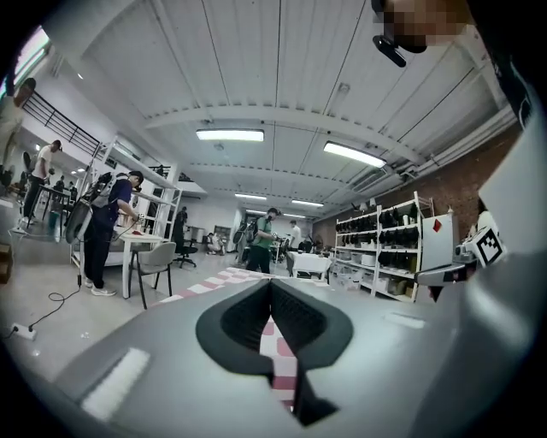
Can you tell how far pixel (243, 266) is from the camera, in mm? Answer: approximately 3901 millimetres
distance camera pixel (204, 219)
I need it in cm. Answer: approximately 498.3 centimetres
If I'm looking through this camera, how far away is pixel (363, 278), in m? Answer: approximately 2.596 metres
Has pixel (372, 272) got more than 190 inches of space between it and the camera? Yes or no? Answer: no
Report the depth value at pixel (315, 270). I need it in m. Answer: approximately 2.059 metres
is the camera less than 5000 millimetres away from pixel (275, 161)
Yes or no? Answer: yes
